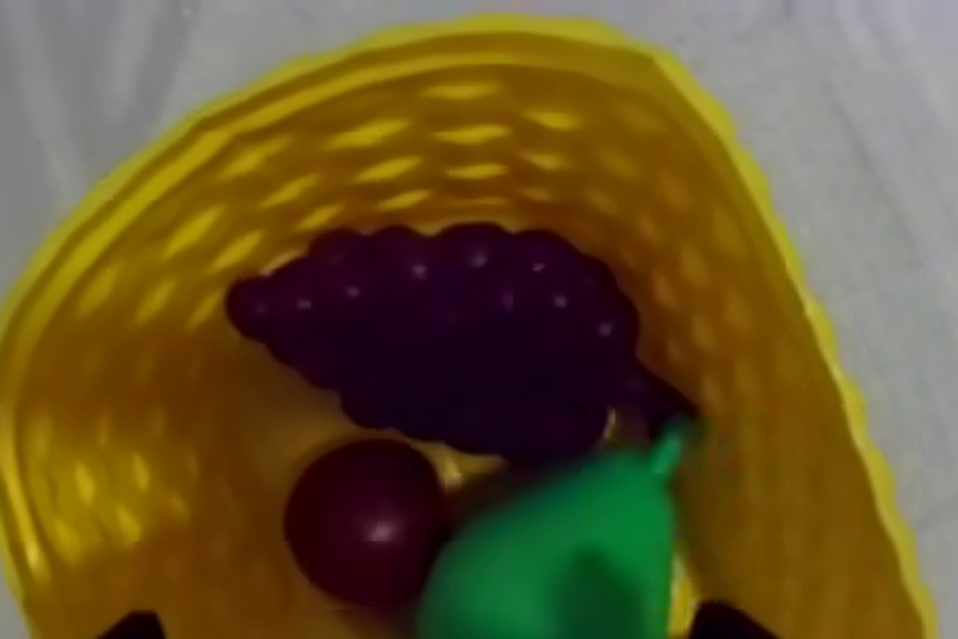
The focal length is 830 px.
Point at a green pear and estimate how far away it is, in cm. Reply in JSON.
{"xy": [548, 605], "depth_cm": 20.8}
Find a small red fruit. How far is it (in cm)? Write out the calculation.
Pixel: (362, 522)
Opposite edges: (330, 596), (403, 444)
Apparent span = √((403 − 330)² + (596 − 444)²) = 169 px
Real span ≈ 4.8 cm
Depth = focal length × real span ÷ apparent span = 830 × 4.8 ÷ 169 = 23.6 cm
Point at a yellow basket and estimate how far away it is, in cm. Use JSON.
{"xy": [122, 380], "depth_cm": 21.5}
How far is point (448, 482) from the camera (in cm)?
24.3
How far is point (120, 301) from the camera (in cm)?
20.1
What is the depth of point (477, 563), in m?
0.216
